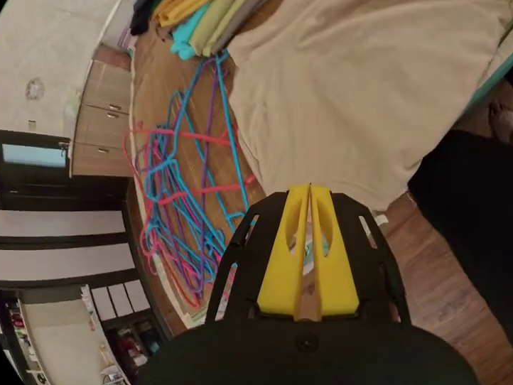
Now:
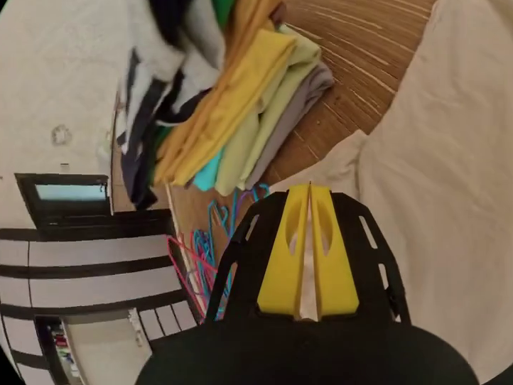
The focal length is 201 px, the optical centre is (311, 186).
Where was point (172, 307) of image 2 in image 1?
[125, 286]
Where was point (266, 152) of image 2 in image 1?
[233, 22]
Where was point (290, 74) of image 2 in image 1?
out of view
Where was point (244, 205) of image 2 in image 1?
[205, 76]
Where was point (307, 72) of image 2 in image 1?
out of view
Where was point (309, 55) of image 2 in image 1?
out of view
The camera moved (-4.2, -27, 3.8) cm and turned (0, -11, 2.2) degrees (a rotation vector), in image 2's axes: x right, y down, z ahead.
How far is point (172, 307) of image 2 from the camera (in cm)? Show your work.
Same point in image 1: (125, 286)
Lens distortion: too large to triangulate
Depth by eye ≈ 188.6 cm
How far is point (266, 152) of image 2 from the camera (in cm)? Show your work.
Same point in image 1: (233, 22)
Lens distortion: too large to triangulate
Depth by eye ≈ 28.8 cm
